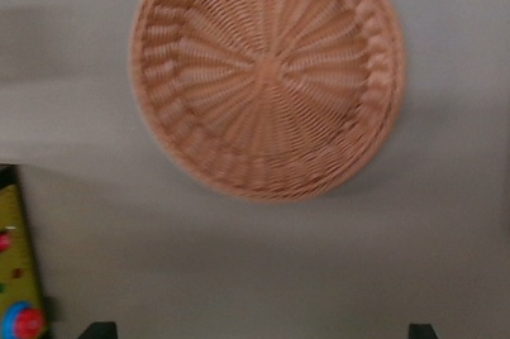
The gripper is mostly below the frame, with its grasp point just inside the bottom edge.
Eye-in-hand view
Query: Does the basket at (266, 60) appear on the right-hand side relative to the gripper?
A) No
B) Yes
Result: A
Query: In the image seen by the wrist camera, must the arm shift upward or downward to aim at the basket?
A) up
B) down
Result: A
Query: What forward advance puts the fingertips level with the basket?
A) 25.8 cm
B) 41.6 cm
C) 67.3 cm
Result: B
